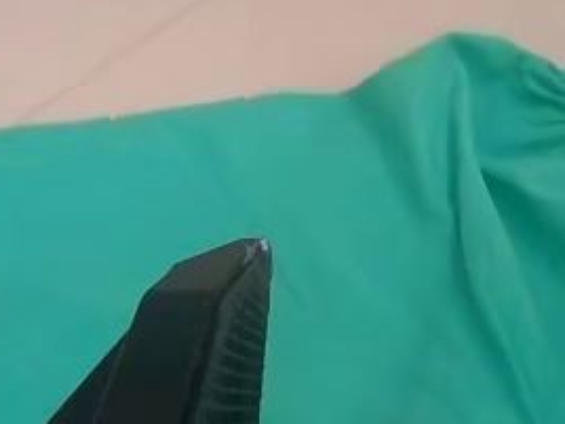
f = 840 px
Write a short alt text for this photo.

A dark gripper finger reaches over a piece of fabric spread on a pale surface.

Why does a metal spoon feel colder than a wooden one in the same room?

Metal conducts heat away from your hand faster than wood does.

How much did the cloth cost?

The photo can't tell us what the cloth cost.

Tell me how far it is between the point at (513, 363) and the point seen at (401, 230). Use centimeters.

roughly 6.1 cm

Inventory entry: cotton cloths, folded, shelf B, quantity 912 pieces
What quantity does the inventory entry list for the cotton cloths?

912 pieces

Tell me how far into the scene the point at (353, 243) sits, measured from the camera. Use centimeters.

roughly 27.2 cm

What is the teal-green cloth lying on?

The teal-green cloth is lying on a pale, pinkish surface.

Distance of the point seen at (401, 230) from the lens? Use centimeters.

roughly 27.7 cm

